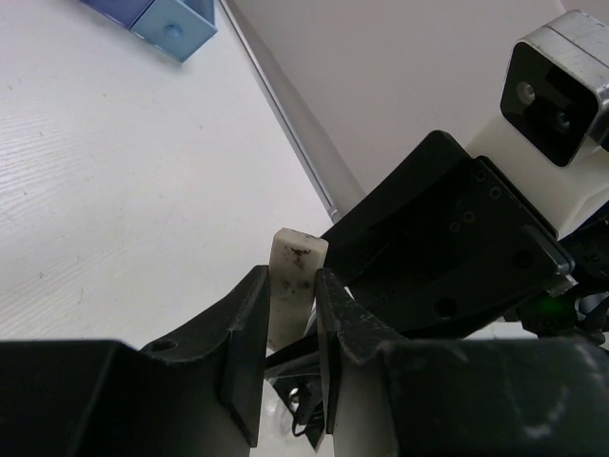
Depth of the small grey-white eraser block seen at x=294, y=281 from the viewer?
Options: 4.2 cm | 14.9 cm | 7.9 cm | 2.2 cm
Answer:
14.9 cm
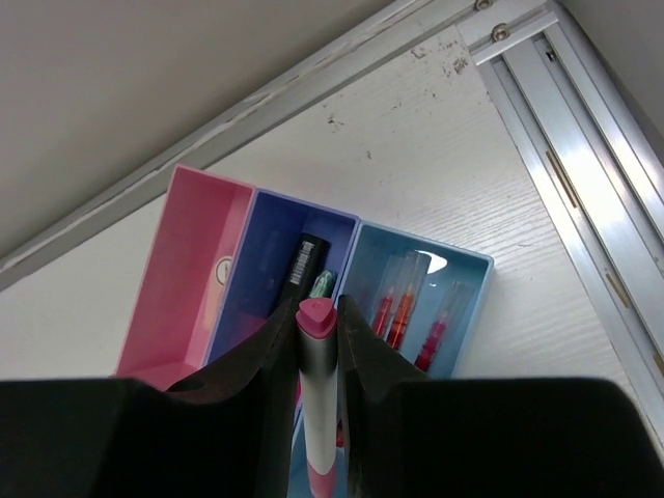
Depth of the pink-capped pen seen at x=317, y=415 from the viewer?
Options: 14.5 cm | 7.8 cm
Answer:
14.5 cm
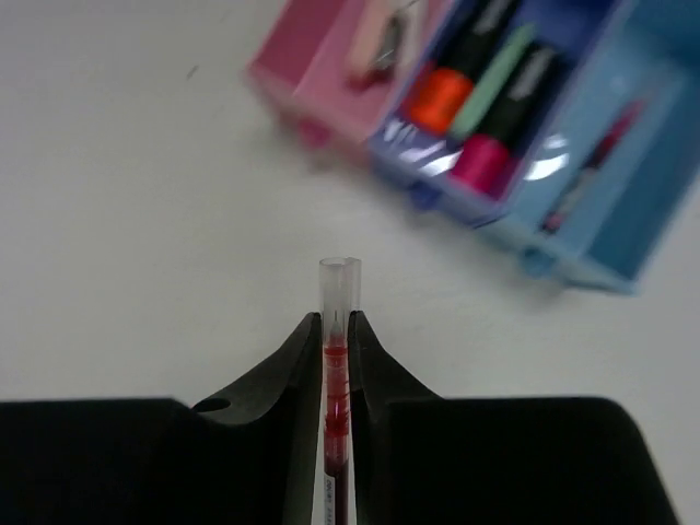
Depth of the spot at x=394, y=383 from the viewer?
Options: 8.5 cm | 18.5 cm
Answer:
8.5 cm
